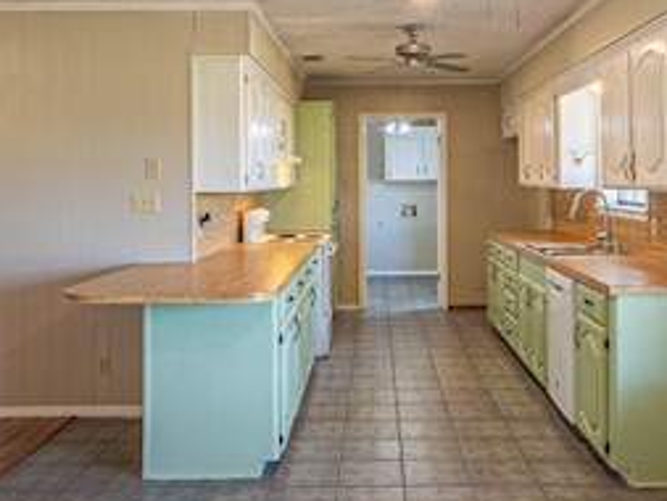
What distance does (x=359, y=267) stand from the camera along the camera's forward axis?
7.97 m

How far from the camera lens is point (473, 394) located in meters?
4.87

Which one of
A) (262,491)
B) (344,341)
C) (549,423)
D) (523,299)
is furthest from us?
(344,341)

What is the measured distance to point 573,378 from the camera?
3966 mm

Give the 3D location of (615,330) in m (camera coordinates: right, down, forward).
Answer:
(1.24, 0.34, 3.30)

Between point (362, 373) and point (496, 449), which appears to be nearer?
point (496, 449)

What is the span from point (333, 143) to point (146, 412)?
4.26 m

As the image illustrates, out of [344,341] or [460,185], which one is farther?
[460,185]

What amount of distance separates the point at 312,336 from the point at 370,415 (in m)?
0.88

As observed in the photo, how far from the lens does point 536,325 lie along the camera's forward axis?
485 centimetres

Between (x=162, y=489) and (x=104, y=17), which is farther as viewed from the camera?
(x=104, y=17)

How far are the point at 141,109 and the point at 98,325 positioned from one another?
4.19ft

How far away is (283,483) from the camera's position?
11.6 ft

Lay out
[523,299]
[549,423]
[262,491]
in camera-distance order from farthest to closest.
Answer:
[523,299]
[549,423]
[262,491]

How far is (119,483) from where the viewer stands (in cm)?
361

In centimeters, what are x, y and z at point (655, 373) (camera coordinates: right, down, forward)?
(141, 53, 332)

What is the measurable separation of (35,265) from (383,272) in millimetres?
6845

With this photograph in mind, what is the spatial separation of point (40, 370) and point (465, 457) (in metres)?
2.48

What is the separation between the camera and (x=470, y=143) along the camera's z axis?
25.8 ft

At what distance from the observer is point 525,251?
16.7 feet

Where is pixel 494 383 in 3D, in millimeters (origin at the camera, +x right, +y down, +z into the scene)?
(1077, 864, 5094)

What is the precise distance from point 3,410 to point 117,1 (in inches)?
96.6

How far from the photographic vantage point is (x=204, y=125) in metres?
4.47
